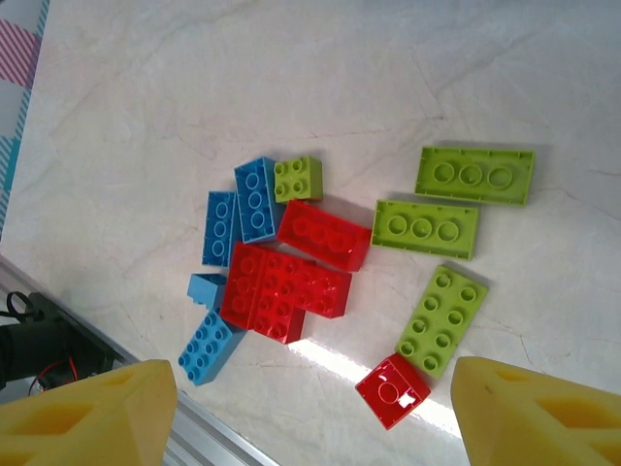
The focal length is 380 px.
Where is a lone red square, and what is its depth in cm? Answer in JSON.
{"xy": [393, 389], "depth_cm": 23.1}
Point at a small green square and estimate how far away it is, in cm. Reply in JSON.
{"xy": [298, 180], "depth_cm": 27.9}
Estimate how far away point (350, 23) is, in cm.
29.2
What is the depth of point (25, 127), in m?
0.580
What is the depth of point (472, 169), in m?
0.229
